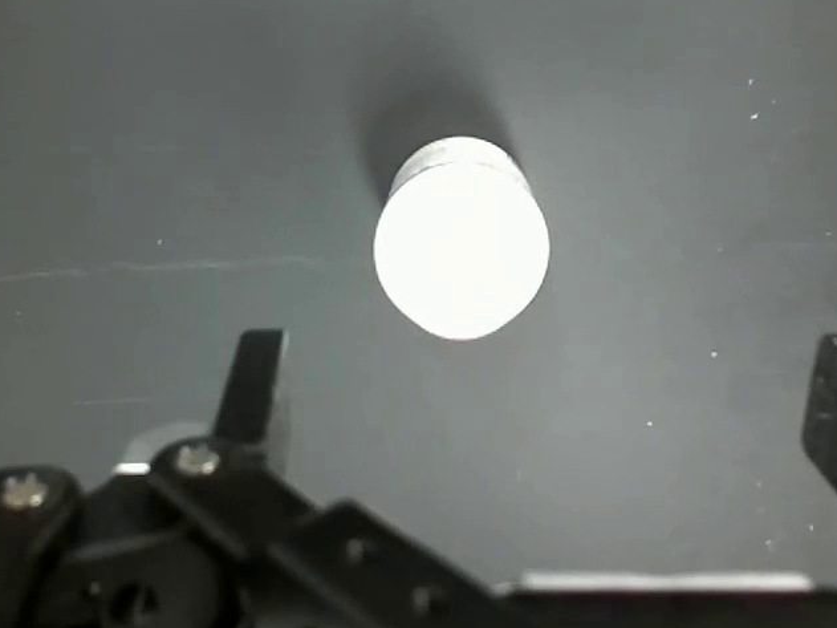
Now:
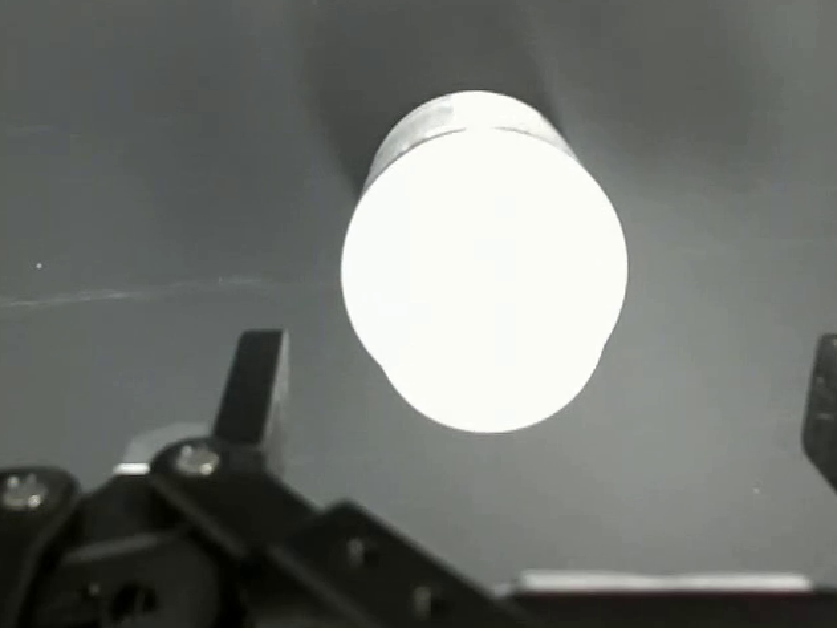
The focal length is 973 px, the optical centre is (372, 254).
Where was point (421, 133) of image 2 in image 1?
[426, 163]
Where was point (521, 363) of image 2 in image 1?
[482, 305]
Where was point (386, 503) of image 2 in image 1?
[391, 423]
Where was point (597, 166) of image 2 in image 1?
[546, 191]
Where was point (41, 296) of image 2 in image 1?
[158, 264]
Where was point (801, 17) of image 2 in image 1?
[684, 98]
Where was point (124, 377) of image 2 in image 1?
[211, 324]
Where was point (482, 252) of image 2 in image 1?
[461, 238]
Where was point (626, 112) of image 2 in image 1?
[567, 155]
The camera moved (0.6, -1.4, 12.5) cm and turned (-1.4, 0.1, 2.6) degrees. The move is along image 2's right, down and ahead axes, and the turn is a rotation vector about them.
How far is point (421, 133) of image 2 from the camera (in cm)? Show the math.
In image 1: (426, 163)
Lens distortion: small
With the camera's turn undone = (426, 163) rotated by (1.4, -0.1, -2.6) degrees = (420, 137)
Parallax in y = 137 - 133 = 4 px, too small to triangulate
Depth by eye ≈ 22.0 cm
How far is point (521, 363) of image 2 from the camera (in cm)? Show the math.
In image 1: (482, 305)
Lens distortion: small
With the camera's turn undone = (482, 305) rotated by (1.4, -0.1, -2.6) degrees = (482, 276)
Parallax in y = 276 - 363 = -87 px
Pixels from centre = 276 - 254 = 22 px
Depth = (focal length * move down - pixels from centre * move ahead) / parallax = (973 * (-1.4) - 22 * 12.5) / (-87) = (-1362.2 - 275) / (-87) = -1637.2 / (-87) = 18.8 cm
